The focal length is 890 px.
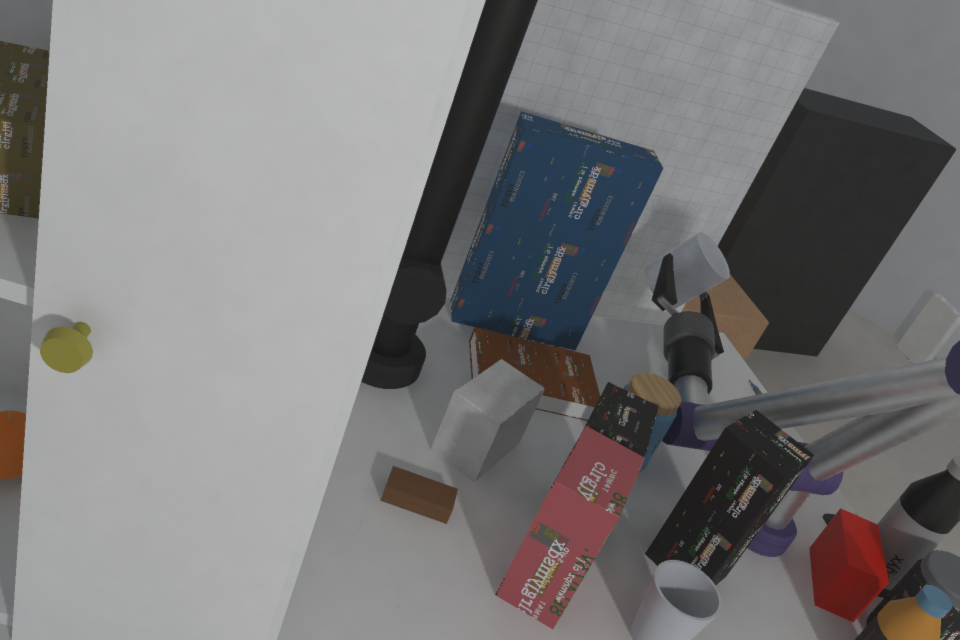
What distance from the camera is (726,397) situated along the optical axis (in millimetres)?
1334

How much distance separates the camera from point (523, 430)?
1.066m

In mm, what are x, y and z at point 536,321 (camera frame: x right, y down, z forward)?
(81, 2, 1267)

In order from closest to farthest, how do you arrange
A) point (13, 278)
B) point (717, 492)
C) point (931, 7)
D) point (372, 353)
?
point (13, 278)
point (717, 492)
point (372, 353)
point (931, 7)

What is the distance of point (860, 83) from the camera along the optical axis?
3.453 m

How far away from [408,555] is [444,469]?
0.456 feet

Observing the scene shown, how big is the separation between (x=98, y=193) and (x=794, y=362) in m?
3.052

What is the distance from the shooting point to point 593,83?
1307mm

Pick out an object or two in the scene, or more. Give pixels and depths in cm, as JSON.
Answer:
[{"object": "box", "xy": [731, 496], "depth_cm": 90.8}, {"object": "block", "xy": [847, 565], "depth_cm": 98.7}]

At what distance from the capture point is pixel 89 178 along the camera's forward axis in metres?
0.470

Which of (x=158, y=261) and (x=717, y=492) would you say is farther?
(x=717, y=492)

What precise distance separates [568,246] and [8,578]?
76.0cm

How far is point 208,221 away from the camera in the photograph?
0.481 meters

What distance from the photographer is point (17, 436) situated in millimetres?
769

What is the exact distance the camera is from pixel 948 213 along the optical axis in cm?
344.8

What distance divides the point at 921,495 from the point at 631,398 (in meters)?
0.365

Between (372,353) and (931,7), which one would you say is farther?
(931,7)

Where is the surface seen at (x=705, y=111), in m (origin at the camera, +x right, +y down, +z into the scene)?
(0.352, -0.325, 1.386)
